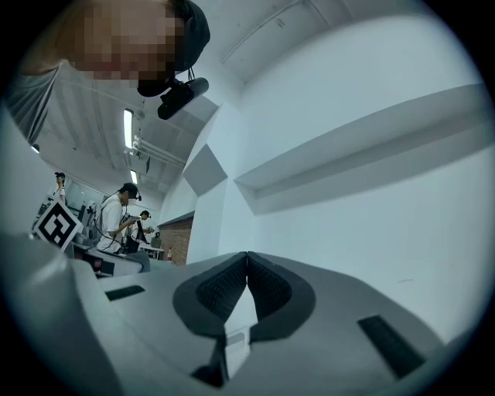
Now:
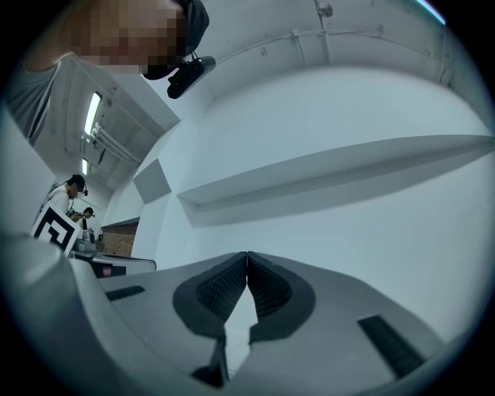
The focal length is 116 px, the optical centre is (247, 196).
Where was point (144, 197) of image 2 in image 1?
[196, 190]
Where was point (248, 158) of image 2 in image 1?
[320, 119]
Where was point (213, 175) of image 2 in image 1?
[277, 149]
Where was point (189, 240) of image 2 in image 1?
[252, 229]
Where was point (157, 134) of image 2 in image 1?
[196, 132]
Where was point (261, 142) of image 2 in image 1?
[329, 101]
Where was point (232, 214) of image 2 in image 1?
[304, 194]
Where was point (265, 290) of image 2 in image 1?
on the gripper
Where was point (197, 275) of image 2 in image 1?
on the gripper
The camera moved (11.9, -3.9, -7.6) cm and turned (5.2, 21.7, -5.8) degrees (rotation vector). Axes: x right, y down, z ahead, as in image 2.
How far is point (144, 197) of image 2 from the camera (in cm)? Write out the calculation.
Match in image 1: (196, 190)
Lens distortion: too large to triangulate
Depth ≈ 66.6 cm
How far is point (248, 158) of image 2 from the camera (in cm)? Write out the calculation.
Match in image 1: (320, 119)
Lens distortion: too large to triangulate
Depth ≈ 46.6 cm
